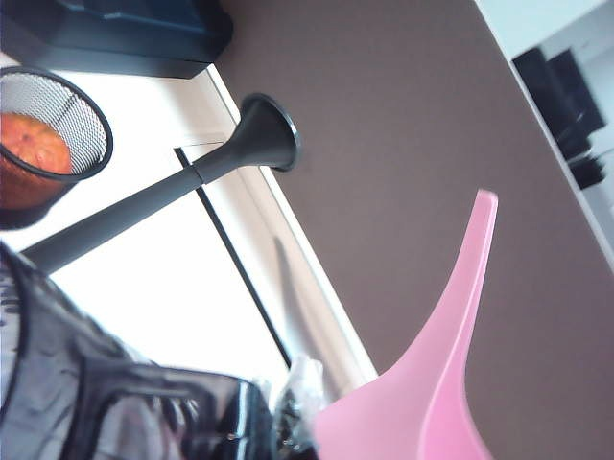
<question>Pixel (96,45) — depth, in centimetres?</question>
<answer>It's 42.9 centimetres away.</answer>
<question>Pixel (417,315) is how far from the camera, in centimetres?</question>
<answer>56.4 centimetres, roughly.</answer>
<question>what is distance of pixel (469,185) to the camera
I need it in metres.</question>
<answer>Roughly 0.490 metres.</answer>
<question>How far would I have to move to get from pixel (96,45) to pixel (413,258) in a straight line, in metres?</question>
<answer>Looks like 0.418 metres.</answer>
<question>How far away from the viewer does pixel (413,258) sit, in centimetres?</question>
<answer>That's 54.7 centimetres.</answer>
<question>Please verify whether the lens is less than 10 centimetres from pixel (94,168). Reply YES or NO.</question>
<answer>NO</answer>
